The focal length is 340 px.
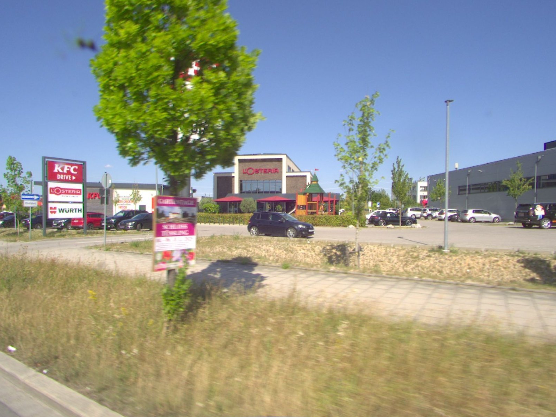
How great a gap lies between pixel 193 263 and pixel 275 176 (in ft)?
156

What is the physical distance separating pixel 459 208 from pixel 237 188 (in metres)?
31.8

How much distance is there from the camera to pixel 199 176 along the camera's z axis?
13.9 feet

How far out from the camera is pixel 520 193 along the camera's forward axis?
31.4m

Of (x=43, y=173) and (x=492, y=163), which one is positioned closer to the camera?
(x=43, y=173)

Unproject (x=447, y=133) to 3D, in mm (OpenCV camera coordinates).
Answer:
(6908, -2932, 14128)

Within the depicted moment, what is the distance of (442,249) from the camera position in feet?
46.8

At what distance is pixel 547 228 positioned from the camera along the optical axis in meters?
26.1

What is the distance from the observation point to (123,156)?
4.06 m

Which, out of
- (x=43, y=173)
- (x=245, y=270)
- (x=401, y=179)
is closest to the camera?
(x=245, y=270)

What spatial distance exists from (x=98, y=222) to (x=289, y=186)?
27.5 metres

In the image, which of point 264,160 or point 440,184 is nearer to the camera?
point 440,184

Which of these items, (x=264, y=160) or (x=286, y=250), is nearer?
(x=286, y=250)

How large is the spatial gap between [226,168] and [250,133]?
71 centimetres

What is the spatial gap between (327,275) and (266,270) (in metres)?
1.55

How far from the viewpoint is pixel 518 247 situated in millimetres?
15175

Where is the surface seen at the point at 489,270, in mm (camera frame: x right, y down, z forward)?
(7558, 2130, 12322)

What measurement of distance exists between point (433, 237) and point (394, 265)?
801 cm

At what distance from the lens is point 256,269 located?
8.39m

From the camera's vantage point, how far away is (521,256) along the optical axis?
12644mm

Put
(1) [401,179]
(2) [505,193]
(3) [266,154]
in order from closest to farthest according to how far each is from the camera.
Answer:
(1) [401,179] → (2) [505,193] → (3) [266,154]

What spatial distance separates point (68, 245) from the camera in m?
14.4

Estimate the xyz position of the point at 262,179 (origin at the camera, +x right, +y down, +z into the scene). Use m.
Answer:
(-2.34, -4.21, 51.93)
